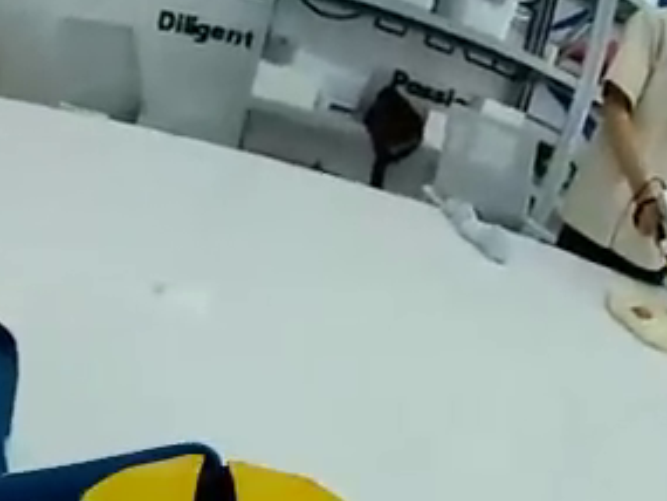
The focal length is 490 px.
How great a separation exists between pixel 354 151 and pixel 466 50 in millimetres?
1041

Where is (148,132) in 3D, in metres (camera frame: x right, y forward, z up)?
(-0.372, 0.941, 0.245)

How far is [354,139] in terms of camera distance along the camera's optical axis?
2.054m

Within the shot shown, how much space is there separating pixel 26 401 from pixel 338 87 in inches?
85.39

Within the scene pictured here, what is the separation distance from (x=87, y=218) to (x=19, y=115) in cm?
48.0

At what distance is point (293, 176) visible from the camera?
3.111 feet

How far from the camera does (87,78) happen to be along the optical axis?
1.725 metres

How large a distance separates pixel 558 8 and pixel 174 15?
2.170 m

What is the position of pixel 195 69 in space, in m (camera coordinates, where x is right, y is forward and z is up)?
(-0.692, 2.400, 0.958)

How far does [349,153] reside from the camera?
6.832ft

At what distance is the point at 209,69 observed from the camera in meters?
2.410

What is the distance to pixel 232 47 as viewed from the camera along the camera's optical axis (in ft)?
7.817

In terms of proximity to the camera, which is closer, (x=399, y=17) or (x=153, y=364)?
(x=153, y=364)

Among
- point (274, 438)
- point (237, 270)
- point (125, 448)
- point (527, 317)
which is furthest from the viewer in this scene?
point (527, 317)

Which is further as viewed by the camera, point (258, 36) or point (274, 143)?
point (274, 143)

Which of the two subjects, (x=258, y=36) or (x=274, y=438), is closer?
(x=274, y=438)

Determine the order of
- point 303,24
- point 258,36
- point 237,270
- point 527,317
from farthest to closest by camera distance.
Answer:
1. point 303,24
2. point 258,36
3. point 527,317
4. point 237,270

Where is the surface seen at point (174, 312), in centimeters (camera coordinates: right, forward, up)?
(-14.6, 44.0, -5.9)

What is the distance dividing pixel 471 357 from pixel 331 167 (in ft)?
5.376

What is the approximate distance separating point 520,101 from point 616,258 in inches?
67.98

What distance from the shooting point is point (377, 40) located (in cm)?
244.3

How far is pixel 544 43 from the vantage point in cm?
247.7

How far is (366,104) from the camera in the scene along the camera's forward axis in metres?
2.475
